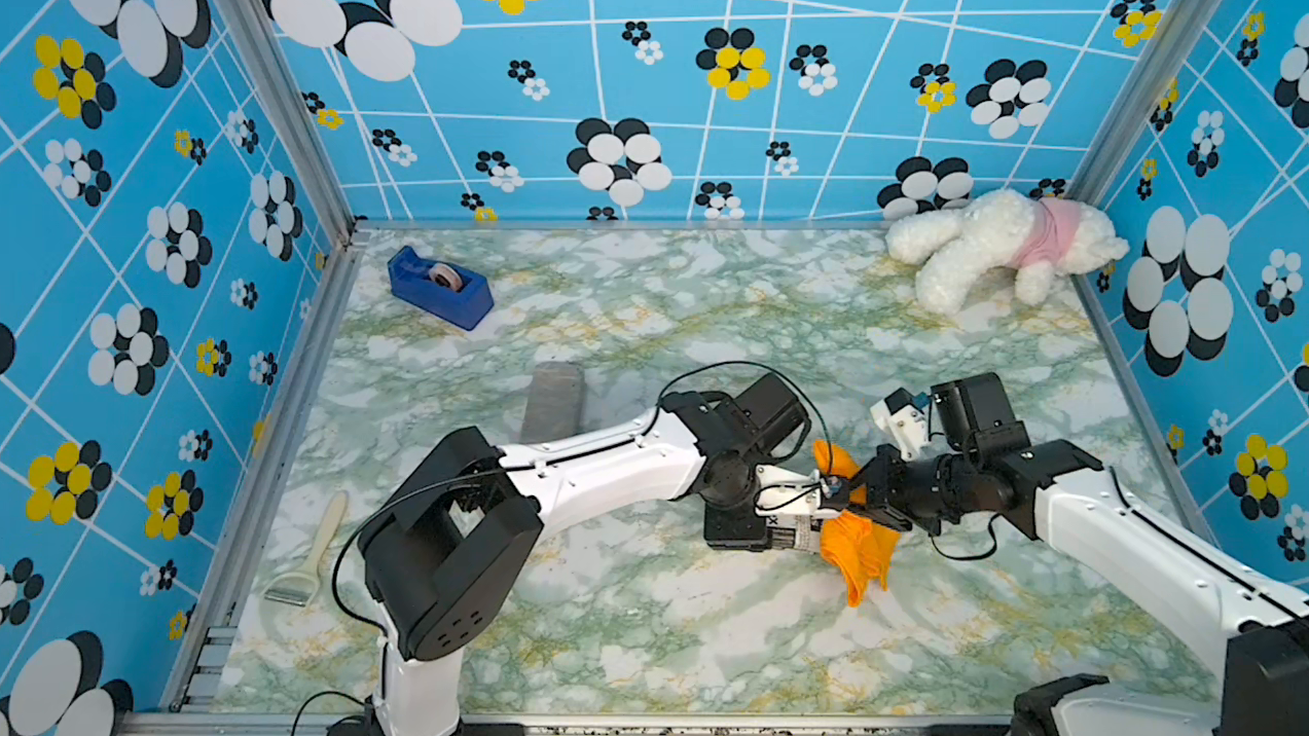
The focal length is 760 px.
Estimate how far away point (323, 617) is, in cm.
84.8
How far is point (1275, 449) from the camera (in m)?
0.852
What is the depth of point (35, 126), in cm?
66.9
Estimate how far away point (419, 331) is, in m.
1.095
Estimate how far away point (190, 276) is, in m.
0.890
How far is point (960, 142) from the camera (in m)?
1.150
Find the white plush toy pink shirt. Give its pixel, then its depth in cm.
(1034, 240), 108.1 cm
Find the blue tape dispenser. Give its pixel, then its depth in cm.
(462, 299), 106.6 cm
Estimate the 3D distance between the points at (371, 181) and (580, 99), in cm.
37.8
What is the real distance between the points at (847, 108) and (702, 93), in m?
0.218
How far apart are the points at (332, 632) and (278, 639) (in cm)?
5.9
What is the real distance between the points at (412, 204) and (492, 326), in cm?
29.4
